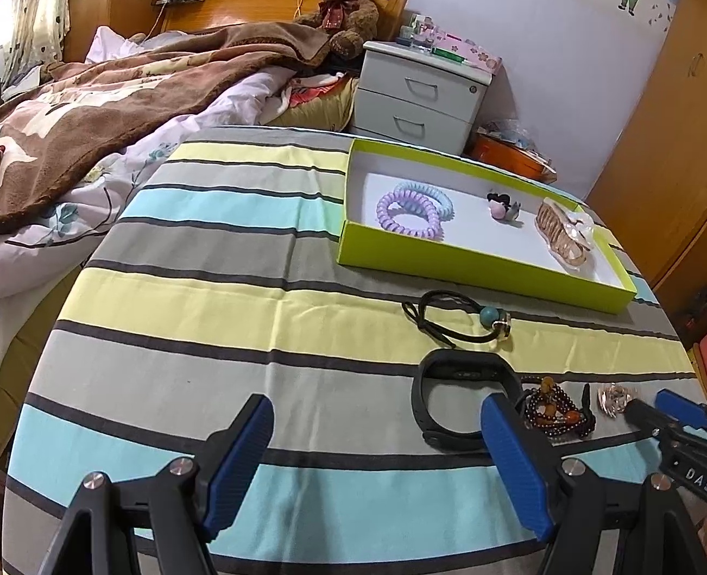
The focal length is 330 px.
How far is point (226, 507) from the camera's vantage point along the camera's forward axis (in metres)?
0.065

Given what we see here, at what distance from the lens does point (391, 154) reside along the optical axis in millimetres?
309

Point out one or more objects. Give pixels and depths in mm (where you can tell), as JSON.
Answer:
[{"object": "dark bead bracelet", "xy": [556, 411]}, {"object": "black wristband", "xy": [462, 402], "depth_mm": 166}]

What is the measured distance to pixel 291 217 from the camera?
0.248m

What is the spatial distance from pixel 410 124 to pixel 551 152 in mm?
725

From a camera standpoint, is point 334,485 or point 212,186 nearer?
point 334,485

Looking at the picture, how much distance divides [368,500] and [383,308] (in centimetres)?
11.1

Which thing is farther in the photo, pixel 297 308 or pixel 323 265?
pixel 323 265

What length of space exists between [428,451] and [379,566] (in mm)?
61

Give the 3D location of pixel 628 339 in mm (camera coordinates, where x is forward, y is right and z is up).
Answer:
(230, 255, -44)

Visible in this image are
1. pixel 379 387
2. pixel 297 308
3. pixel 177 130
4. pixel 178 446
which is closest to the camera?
pixel 178 446

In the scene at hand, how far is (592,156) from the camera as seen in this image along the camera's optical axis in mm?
1118

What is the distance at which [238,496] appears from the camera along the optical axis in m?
0.073

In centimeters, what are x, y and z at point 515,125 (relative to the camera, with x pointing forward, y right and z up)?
(115.6, 65.6, 69.0)

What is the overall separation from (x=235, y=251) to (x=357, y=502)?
6.62 inches

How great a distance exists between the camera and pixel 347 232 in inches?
7.96

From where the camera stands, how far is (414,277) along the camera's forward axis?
226 mm

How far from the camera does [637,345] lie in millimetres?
227
